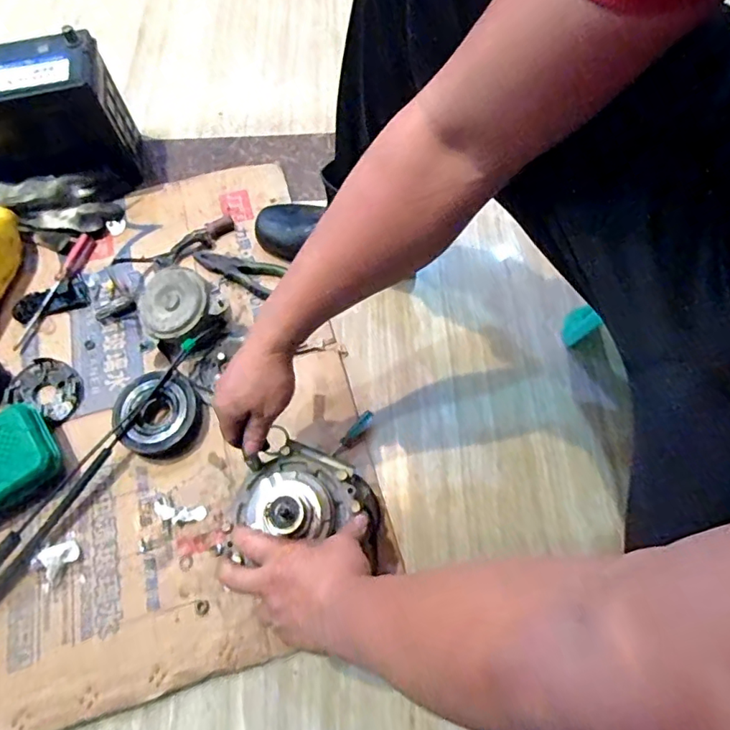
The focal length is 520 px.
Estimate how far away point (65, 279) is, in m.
0.75
